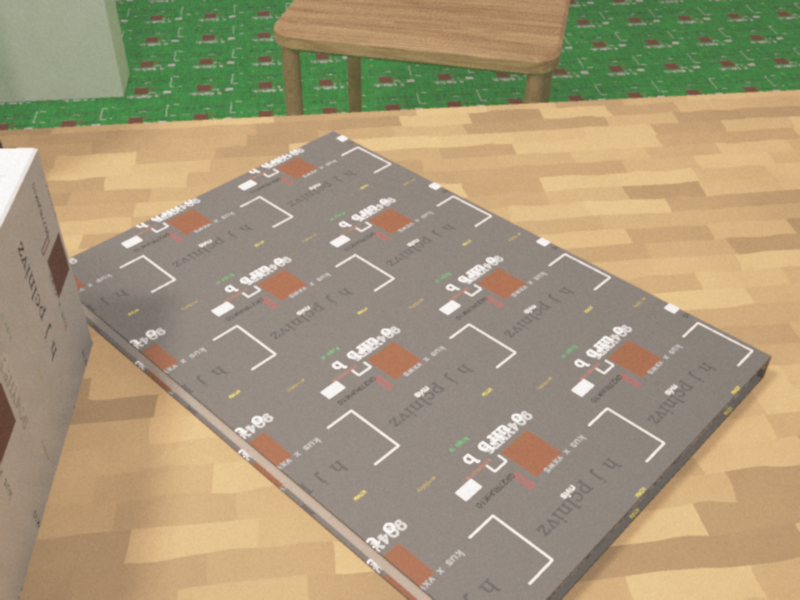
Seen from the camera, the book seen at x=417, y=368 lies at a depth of 28.8 centimetres.
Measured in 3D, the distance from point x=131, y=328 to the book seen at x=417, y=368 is 9.8 centimetres.
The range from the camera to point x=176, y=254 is 33.3 centimetres.
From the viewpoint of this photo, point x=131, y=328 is 30.1 centimetres away.
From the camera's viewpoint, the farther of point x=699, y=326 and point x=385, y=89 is point x=385, y=89.
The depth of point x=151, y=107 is 211.1 centimetres.
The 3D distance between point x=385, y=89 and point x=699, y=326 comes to 196.9 centimetres.
